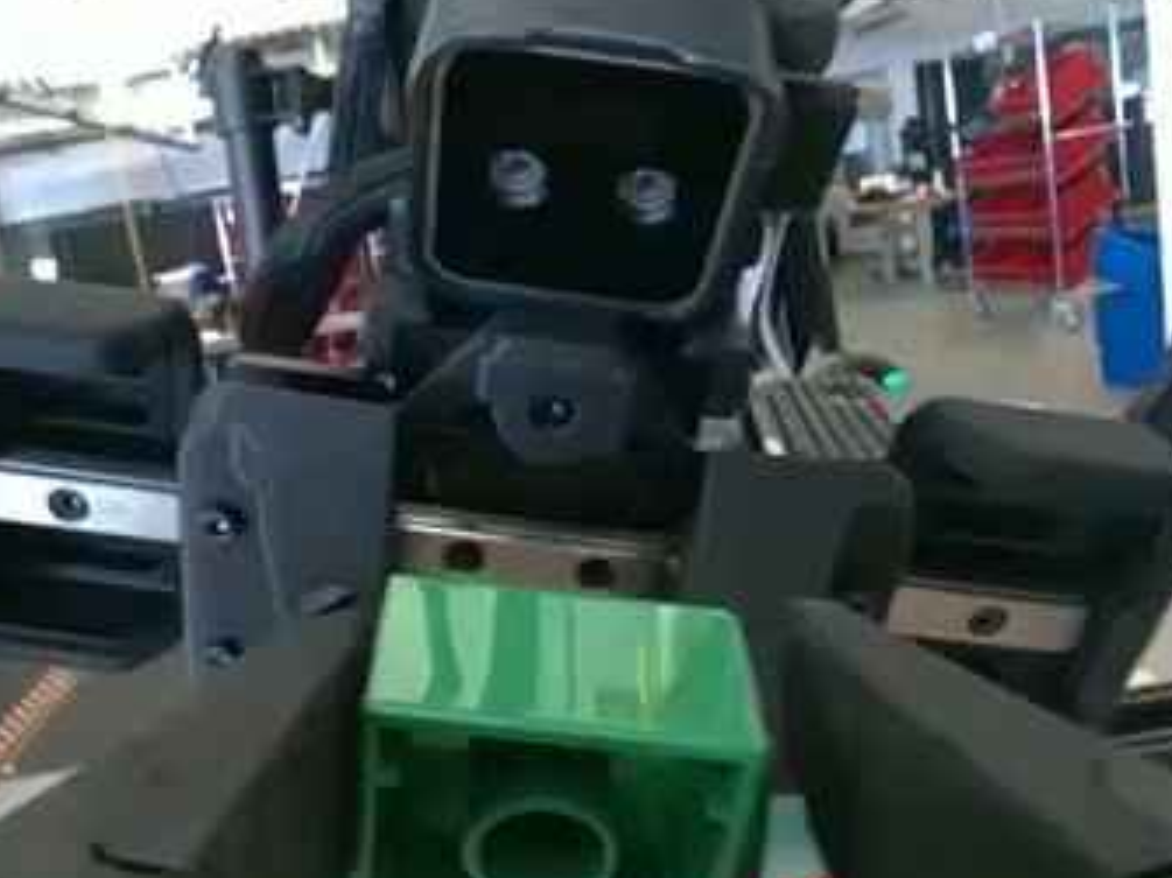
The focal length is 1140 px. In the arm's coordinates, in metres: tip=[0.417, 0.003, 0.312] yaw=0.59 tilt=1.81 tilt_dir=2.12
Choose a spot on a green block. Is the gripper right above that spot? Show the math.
Green block: at (558, 711)
Where the gripper would land: (617, 849)
Error right in the picture ≈ -0.005 m
Error up in the picture ≈ -0.016 m (measured in the arm's xy plane; from this camera angle, the point appears above the landing spot)
Picture right, in the arm's axes = (cos(yaw), sin(yaw)) = (cos(0.59), sin(0.59)) = (0.831, 0.556)
Picture up, in the arm's axes = (-sin(yaw), cos(yaw)) = (-0.556, 0.831)
Move = error right × picture right + error up × picture up = -0.005 × (0.831, 0.556) + (-0.016) × (-0.556, 0.831) = (0.005, -0.016) m
Goal = tip + move = (0.417, 0.003) + (0.005, -0.016) = (0.422, -0.013) m
Length of the move = √(0.005² + (-0.016)²) = 0.017 m
Lined up (within 0.02 m)? 0.017 < 0.02, so yes
